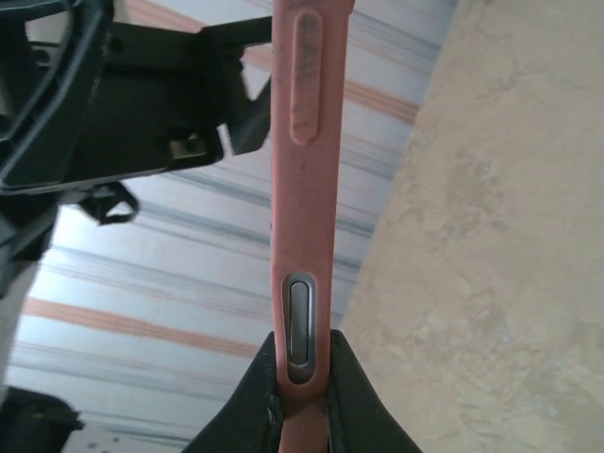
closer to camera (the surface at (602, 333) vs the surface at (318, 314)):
The surface at (318, 314).
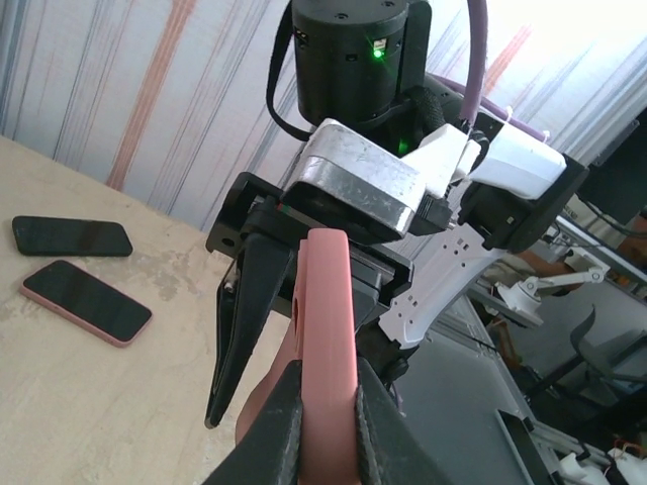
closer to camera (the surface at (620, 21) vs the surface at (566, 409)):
The surface at (620, 21).
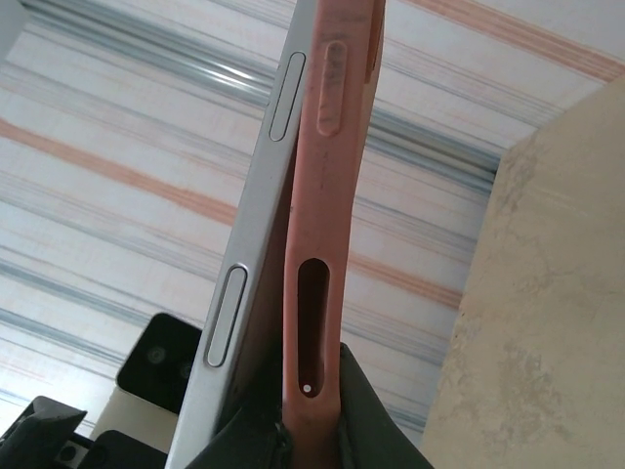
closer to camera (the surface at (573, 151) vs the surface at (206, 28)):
The surface at (573, 151).
